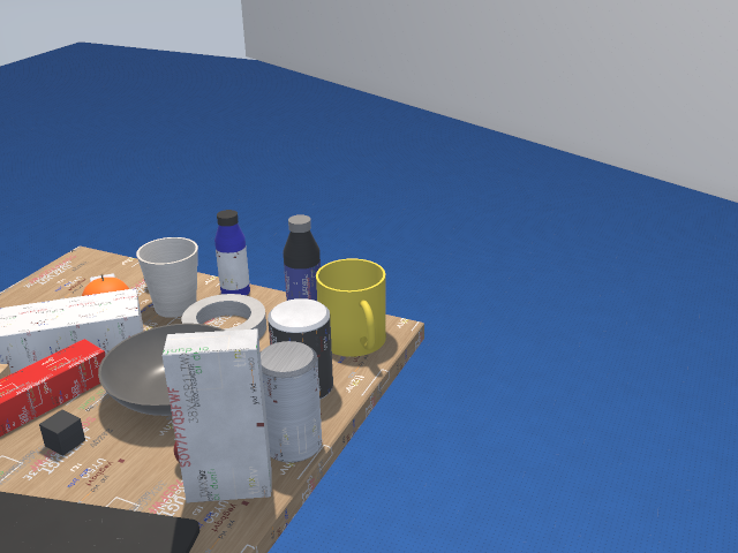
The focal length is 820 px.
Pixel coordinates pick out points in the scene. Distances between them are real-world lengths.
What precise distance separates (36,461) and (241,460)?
25.6 cm

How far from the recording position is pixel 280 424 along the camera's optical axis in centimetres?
87.8

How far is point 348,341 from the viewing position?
107.7 cm

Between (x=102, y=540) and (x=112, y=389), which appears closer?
(x=102, y=540)

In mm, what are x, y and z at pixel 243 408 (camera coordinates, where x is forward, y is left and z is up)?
(804, 122, -129)

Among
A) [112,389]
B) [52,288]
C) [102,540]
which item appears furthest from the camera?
[52,288]

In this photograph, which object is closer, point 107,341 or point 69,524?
point 69,524

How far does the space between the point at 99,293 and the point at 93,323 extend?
0.090 meters

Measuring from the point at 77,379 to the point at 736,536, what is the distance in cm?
162.6

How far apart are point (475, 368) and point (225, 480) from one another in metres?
1.802

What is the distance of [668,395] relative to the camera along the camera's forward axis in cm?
243.8

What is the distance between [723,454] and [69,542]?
1.894m

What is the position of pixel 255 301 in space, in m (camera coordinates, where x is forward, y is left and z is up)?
(1.173, 0.162, -0.035)

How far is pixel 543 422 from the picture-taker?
2.340 meters

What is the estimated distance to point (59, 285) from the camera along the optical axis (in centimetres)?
127.4

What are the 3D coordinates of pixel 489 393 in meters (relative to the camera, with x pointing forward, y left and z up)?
(2.463, -0.361, -0.351)

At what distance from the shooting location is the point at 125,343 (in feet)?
3.424

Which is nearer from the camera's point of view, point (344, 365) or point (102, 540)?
point (102, 540)

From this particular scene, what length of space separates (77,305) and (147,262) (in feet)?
0.355

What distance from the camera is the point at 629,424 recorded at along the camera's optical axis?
2325mm

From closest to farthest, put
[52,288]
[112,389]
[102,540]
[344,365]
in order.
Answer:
[102,540] < [112,389] < [344,365] < [52,288]

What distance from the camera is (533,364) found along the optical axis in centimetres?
259.1

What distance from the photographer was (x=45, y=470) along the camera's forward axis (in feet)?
2.963
